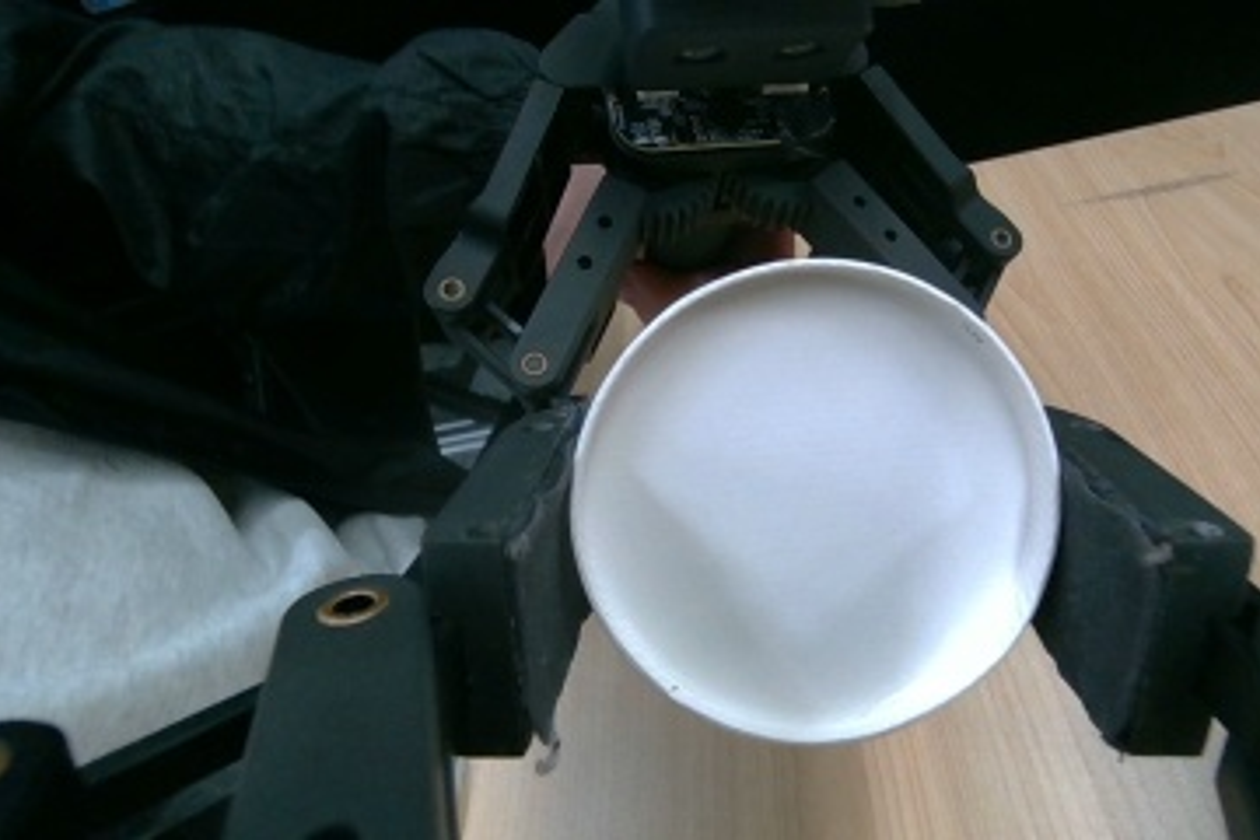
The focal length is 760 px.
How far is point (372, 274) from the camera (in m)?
0.31
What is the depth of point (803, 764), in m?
0.24
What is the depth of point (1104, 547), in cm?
7.4
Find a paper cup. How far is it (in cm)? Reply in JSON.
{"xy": [817, 453], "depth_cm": 8.4}
